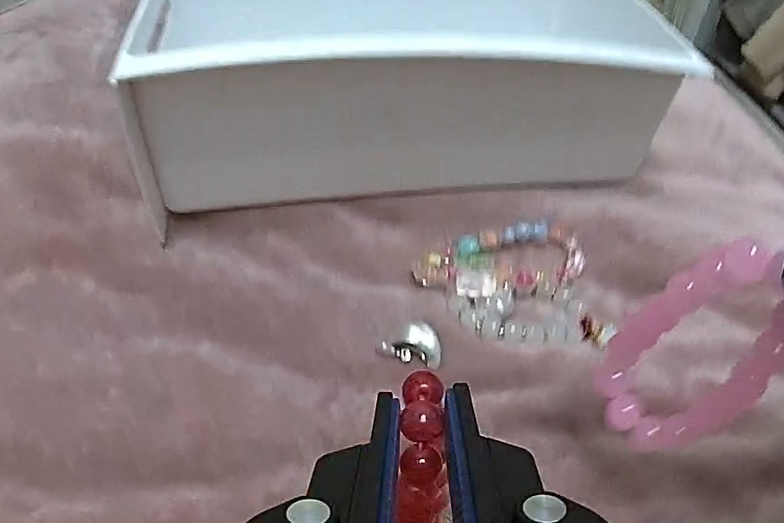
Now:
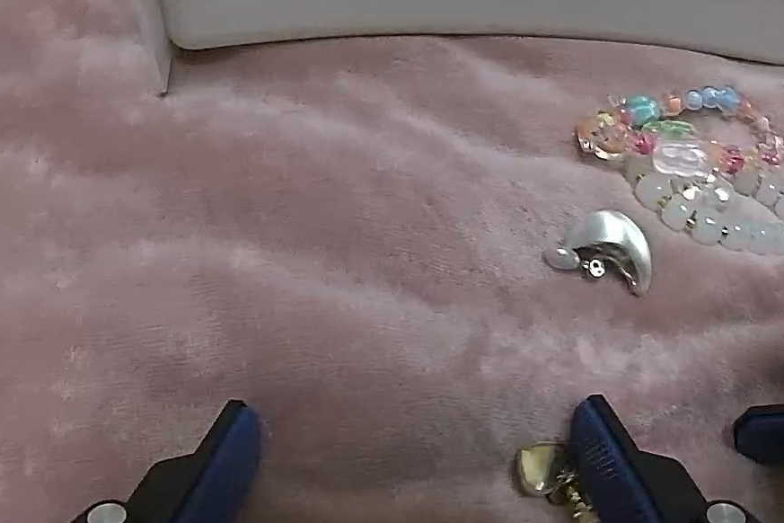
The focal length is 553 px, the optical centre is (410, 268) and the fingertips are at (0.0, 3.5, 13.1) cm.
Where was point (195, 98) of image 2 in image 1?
[183, 249]
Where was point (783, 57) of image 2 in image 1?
[621, 176]
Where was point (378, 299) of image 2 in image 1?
[275, 372]
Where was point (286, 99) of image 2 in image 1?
[237, 250]
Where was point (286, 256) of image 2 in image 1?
[227, 347]
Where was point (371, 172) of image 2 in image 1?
[276, 302]
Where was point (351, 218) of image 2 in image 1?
[263, 328]
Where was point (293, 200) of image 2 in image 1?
[232, 317]
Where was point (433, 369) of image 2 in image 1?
[303, 408]
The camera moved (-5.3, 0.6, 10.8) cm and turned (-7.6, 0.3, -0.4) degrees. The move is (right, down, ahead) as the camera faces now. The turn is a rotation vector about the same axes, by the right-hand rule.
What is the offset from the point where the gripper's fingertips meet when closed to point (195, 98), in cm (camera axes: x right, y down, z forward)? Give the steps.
In image 1: (183, 249)
Lens distortion: too large to triangulate
Depth by eye: about 15.6 cm
Right of the camera: about -6.6 cm
Down from the camera: about -5.3 cm
Offset = (right, down, depth) - fingertips = (-6.6, -5.3, 15.6) - (0.0, 3.5, 13.1) = (-6.6, -8.8, 2.5) cm
Between the fingers? no
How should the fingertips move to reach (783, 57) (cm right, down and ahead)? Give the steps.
In image 1: (621, 176)
Lens distortion: too large to triangulate
Depth by eye: about 20.6 cm
Right of the camera: about 17.9 cm
Down from the camera: about -10.1 cm
Offset = (right, down, depth) - fingertips = (17.9, -10.1, 20.6) - (0.0, 3.5, 13.1) = (17.9, -13.6, 7.5) cm
Between the fingers? no
